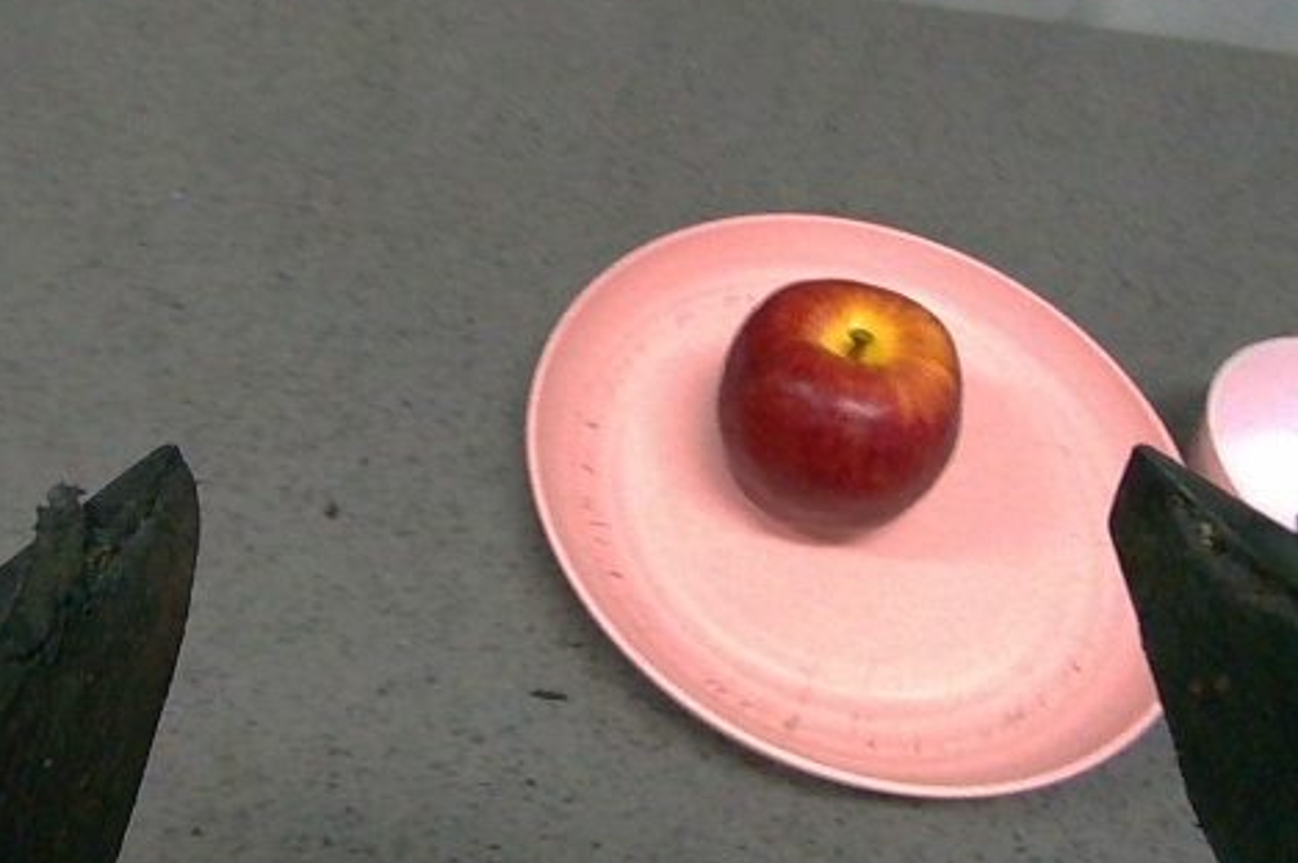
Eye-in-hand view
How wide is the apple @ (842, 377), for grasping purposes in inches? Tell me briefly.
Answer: I'd put it at 2.8 inches.
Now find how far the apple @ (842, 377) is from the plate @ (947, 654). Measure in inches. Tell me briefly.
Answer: The distance is about 3.9 inches.
